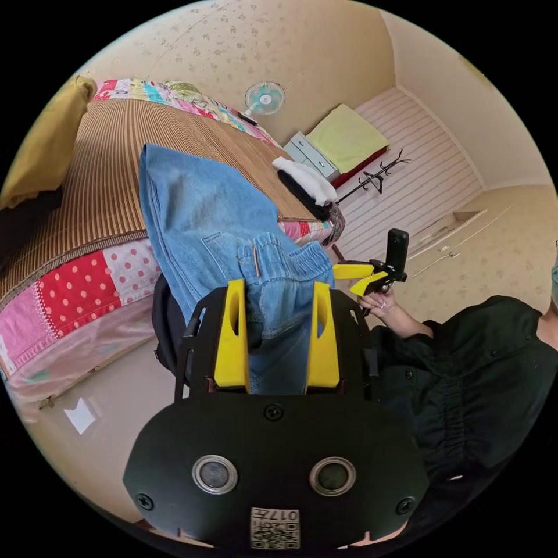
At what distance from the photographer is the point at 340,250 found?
110.58 inches

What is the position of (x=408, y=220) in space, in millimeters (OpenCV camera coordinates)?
(2009, -1026, 2035)

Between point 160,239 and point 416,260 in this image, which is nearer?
point 160,239

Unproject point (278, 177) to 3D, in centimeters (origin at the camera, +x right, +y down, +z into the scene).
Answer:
(-2.4, -53.0, 70.8)

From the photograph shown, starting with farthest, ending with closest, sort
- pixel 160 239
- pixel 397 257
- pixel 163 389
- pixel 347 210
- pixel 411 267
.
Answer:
pixel 347 210 > pixel 411 267 > pixel 163 389 > pixel 397 257 > pixel 160 239

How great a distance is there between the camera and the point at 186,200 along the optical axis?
0.700 feet

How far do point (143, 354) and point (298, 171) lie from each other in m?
1.125

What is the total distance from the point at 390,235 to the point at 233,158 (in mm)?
581

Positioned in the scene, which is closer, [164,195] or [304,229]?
[164,195]

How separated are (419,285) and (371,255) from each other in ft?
5.742

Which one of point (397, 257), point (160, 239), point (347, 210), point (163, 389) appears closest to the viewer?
point (160, 239)

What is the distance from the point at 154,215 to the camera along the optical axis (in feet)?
0.573

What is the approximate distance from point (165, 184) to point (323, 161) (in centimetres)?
237.7

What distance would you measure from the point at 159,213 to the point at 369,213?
2.830 meters

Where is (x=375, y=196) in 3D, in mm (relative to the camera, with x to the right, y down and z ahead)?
(1451, -1399, 2119)

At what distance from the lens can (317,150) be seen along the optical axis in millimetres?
1809

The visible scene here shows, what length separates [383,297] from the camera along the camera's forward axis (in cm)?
34.2

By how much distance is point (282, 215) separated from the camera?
1.644 feet

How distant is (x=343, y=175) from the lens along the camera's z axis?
2000 millimetres

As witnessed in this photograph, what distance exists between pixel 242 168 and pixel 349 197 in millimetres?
2398

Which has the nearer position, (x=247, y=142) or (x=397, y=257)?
(x=397, y=257)

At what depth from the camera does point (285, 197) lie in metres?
0.623

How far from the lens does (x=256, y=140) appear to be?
0.813 meters
